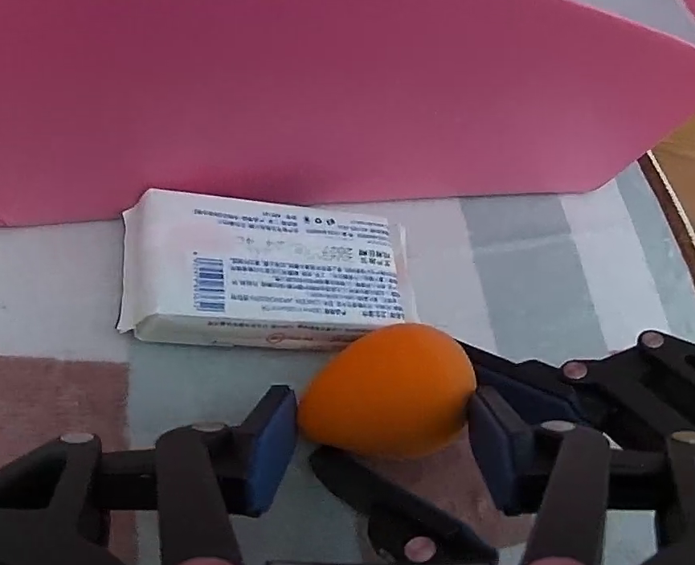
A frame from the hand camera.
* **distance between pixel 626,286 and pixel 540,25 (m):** 0.17
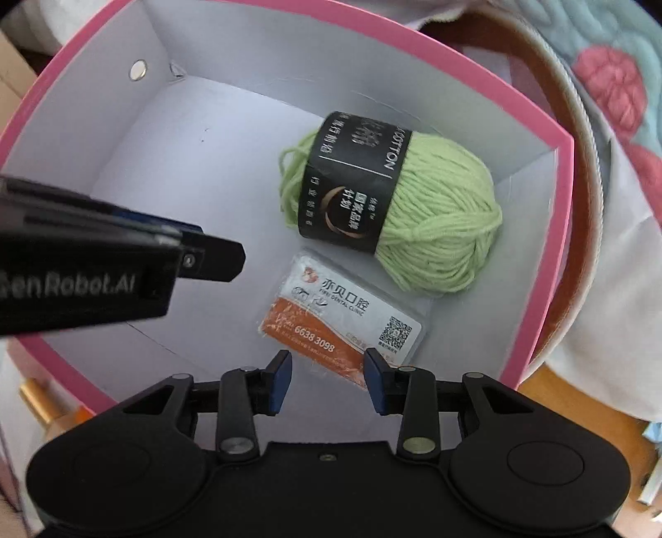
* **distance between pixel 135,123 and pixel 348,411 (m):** 0.29
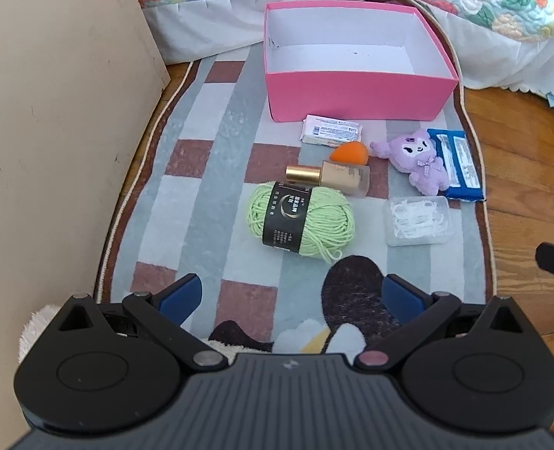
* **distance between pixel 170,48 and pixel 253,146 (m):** 0.31
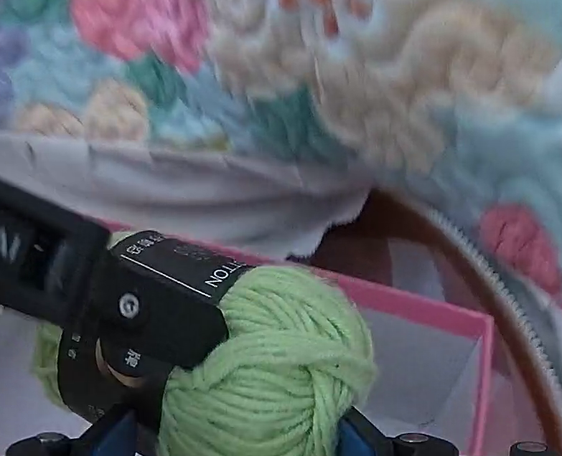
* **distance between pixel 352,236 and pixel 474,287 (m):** 0.11
